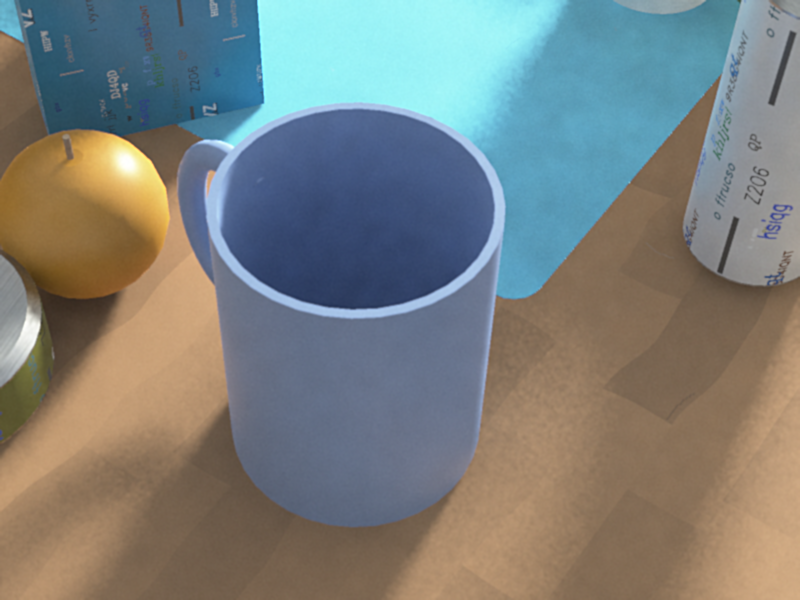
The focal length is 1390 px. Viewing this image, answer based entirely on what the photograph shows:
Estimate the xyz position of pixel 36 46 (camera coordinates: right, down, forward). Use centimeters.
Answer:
(-14.0, -9.8, 53.6)

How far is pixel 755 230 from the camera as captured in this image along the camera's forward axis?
51.3 cm

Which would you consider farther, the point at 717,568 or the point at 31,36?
the point at 31,36

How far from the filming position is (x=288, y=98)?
603mm

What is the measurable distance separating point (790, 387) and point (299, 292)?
18.3 cm

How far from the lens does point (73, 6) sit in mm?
528

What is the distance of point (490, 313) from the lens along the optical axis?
0.428 meters

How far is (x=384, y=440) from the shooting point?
430mm

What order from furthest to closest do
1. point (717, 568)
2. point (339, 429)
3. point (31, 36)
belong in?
1. point (31, 36)
2. point (717, 568)
3. point (339, 429)

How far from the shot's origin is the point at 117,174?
19.51 inches

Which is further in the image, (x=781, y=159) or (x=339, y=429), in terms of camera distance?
(x=781, y=159)

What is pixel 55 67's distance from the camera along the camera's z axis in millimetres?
546

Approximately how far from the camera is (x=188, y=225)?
0.484m

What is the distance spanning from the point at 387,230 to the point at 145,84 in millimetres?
149

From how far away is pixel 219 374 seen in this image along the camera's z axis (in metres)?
0.507

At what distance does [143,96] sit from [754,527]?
296mm

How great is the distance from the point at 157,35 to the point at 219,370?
0.141 m

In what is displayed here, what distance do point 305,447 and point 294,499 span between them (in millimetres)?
35

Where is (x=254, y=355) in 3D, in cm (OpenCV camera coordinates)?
(-4.3, 1.7, 41.4)

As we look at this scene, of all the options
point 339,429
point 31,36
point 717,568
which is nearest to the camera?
point 339,429

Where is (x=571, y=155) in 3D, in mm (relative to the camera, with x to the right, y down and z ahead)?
(72, -61, 585)

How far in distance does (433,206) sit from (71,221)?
0.423 feet
